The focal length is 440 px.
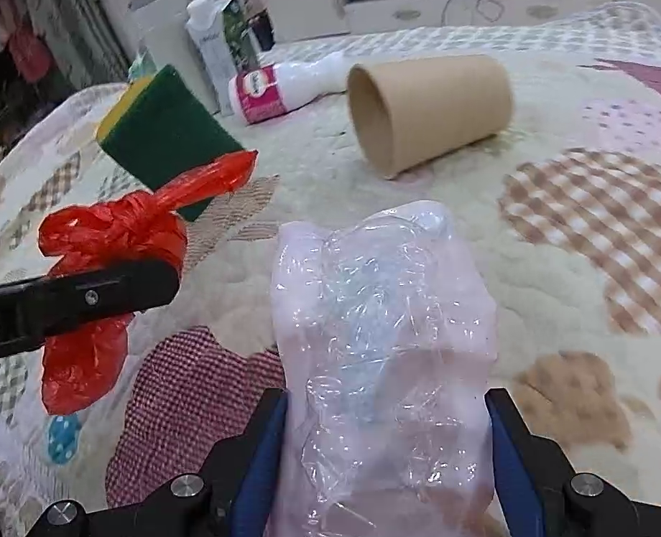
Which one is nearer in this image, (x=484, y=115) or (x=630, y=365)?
(x=630, y=365)

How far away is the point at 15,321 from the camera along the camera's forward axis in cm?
10.2

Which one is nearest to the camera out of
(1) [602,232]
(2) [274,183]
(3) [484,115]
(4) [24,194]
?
(1) [602,232]

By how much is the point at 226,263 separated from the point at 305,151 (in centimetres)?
11.7

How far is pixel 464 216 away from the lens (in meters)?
0.230

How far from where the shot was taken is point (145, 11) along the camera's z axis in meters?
0.383

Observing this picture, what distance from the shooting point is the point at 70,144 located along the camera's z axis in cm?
63.7

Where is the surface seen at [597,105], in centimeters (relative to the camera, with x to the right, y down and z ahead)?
(20.0, -12.9, 27.9)

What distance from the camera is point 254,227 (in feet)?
0.905

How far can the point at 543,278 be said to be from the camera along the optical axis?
0.615 ft

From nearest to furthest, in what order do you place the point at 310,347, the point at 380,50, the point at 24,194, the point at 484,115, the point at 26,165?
the point at 310,347 < the point at 484,115 < the point at 380,50 < the point at 24,194 < the point at 26,165

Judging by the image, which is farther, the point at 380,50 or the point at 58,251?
the point at 380,50

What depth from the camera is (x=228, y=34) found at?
1.276 feet

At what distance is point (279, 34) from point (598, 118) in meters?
1.981

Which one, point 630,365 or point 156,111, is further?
point 156,111

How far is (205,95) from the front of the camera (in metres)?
0.455

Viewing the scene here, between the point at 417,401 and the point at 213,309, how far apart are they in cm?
16.9

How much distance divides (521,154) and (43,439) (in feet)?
1.118

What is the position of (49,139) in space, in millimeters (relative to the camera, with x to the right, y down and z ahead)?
(-548, -251, 707)

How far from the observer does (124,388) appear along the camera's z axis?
218 mm

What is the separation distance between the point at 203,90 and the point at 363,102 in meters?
0.259

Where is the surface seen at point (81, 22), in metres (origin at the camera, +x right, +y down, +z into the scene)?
(-1.446, -1.394, 1.945)

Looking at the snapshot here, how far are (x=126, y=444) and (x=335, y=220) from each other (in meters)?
0.168
